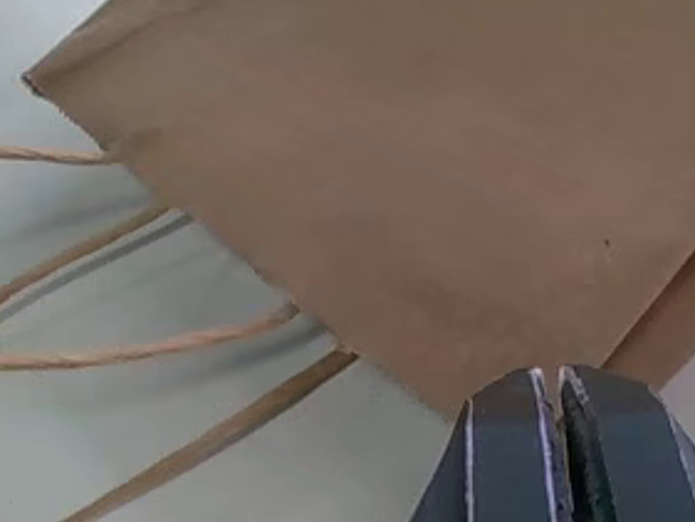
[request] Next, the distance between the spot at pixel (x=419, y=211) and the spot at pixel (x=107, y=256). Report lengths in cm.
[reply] 9.7 centimetres
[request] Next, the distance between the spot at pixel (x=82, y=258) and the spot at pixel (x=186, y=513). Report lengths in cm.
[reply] 9.0 centimetres
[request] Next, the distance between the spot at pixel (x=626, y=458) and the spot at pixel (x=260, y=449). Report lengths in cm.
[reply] 15.6 centimetres
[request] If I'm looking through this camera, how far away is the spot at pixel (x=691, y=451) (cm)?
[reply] 7.6 centimetres
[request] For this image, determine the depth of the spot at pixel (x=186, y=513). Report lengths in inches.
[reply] 8.4 inches
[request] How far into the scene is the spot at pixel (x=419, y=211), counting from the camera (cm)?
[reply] 22.1 centimetres
